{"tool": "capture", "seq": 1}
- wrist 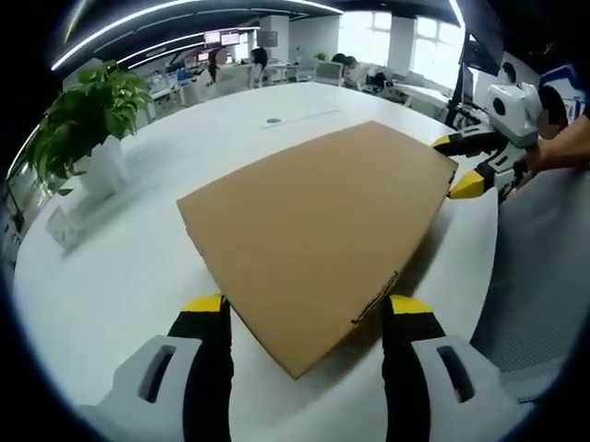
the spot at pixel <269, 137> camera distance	43 centimeters
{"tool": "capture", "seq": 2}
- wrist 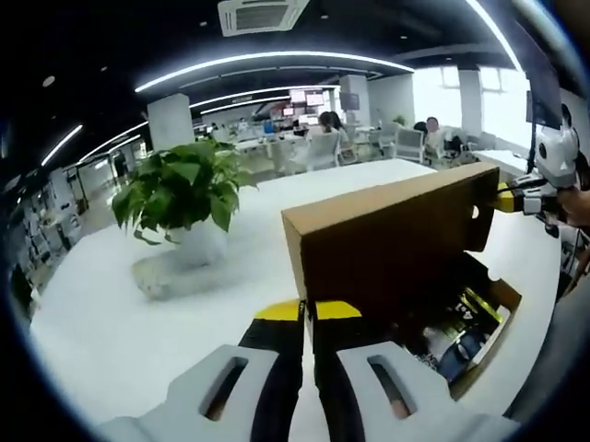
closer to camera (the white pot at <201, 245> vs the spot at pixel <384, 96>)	The white pot at <201, 245>
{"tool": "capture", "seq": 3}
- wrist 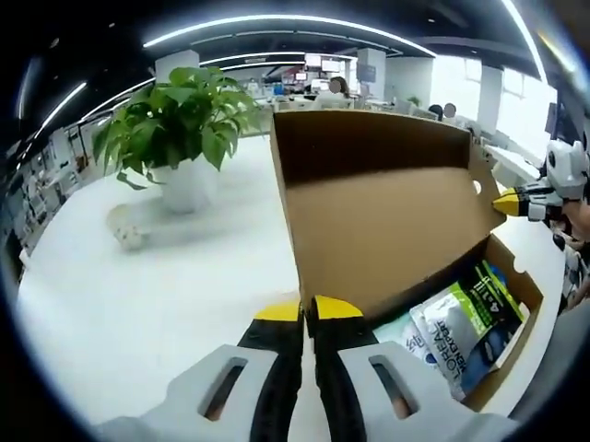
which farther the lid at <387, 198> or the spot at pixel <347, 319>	The lid at <387, 198>
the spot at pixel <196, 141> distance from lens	29 centimeters
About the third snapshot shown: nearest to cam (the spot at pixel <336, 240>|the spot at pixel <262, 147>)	The spot at pixel <336, 240>
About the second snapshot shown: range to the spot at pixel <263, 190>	87 centimeters
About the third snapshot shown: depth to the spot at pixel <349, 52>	474 centimeters
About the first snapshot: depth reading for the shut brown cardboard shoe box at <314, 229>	12 centimeters
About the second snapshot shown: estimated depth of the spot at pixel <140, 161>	30 centimeters
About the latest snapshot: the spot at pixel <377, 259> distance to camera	16 centimeters
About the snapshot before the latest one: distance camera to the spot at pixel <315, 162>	208 centimeters
